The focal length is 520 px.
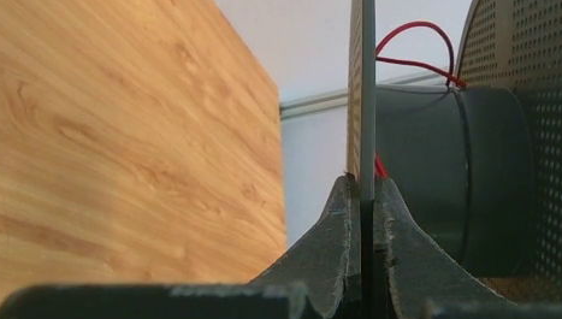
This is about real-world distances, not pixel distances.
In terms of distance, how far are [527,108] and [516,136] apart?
0.011 m

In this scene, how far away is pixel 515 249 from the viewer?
17.3cm

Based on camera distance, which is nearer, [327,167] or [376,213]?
[376,213]

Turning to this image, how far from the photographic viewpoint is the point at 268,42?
3.073 feet

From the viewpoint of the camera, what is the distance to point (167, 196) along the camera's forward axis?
599 mm

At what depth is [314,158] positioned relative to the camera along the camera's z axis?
107.8cm

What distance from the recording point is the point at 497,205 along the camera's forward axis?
0.562 feet

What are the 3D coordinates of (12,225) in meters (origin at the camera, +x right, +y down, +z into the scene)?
(-0.183, 0.045, 0.401)

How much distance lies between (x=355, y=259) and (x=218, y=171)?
64.8 cm

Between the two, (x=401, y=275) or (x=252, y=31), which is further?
(x=252, y=31)

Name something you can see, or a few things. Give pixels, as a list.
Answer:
- wire [413, 52]

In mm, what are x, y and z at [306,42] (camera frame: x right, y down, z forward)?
(48, -212, 940)

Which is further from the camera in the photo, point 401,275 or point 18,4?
point 18,4

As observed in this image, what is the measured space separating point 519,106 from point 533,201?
0.118ft

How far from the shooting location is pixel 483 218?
17.3 centimetres

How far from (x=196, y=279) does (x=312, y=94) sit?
0.571 meters

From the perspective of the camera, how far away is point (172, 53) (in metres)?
0.673

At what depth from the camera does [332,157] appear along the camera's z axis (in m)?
1.064
